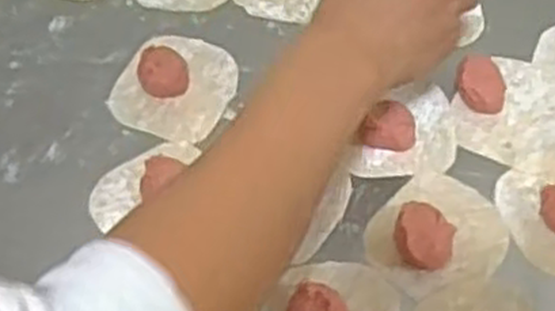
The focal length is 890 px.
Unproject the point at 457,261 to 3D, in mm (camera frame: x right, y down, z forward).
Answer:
(107, 63, 519)

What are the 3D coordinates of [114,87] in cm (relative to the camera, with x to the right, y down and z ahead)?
(-11.0, -4.6, 61.4)

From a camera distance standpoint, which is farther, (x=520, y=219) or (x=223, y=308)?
(x=520, y=219)

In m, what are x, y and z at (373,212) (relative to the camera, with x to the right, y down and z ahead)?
(0.059, 0.035, 0.541)

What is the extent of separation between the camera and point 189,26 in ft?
2.099

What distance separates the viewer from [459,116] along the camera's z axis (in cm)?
57.6

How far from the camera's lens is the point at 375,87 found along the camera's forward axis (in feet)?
1.507

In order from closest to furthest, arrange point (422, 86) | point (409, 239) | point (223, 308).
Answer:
point (223, 308)
point (409, 239)
point (422, 86)

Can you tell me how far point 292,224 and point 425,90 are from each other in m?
0.226

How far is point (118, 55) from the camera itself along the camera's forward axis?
24.73 inches

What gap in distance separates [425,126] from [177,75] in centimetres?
16.8

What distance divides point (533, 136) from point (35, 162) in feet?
1.059

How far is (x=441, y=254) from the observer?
0.512 m

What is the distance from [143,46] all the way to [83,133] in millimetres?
73

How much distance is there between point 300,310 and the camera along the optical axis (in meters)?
0.500

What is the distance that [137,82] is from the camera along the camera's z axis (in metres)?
0.611

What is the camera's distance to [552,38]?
603 mm

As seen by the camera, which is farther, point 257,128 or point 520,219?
point 520,219

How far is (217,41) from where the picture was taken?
0.630m

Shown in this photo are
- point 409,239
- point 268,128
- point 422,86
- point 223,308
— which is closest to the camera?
point 223,308

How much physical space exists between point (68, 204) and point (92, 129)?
5.6 cm

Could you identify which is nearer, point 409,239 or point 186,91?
point 409,239

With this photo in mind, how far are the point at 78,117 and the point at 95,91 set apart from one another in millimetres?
22
